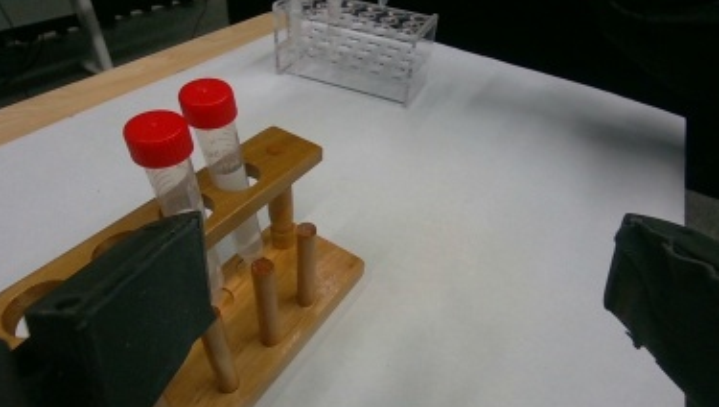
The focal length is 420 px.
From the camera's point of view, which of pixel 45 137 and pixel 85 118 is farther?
pixel 85 118

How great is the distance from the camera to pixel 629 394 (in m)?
0.217

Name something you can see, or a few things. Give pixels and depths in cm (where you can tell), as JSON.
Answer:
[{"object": "wooden rack", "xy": [278, 166], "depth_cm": 20.8}, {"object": "clear rack", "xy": [365, 41]}]

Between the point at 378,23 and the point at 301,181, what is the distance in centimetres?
19.7

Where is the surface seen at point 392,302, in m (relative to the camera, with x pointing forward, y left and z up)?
(0.255, -0.020, -0.061)

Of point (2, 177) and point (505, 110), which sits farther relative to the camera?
point (505, 110)

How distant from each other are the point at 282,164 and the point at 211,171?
37 millimetres

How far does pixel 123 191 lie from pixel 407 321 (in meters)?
0.228

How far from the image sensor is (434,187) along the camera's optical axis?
1.123 feet

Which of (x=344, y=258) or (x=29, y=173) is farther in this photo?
(x=29, y=173)

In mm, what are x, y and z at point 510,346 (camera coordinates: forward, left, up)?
(236, -88, -83)

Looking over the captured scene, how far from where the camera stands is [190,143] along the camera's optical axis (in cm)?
15.2

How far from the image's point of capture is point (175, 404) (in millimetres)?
186

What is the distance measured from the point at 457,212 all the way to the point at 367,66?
197 mm

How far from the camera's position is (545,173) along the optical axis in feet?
1.199

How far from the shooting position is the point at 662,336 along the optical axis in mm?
71

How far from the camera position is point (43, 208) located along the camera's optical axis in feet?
0.958

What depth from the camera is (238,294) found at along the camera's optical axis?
0.232m
